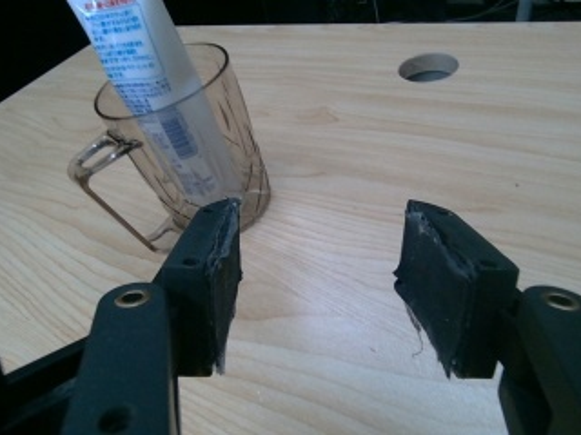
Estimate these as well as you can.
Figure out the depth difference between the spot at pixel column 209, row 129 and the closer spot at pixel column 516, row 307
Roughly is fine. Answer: Roughly 13 cm.
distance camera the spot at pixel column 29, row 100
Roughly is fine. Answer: It's roughly 53 cm from the lens.
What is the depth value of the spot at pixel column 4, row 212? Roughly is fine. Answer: I'd estimate 35 cm.
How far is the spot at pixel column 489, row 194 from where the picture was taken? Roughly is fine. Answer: Roughly 23 cm.
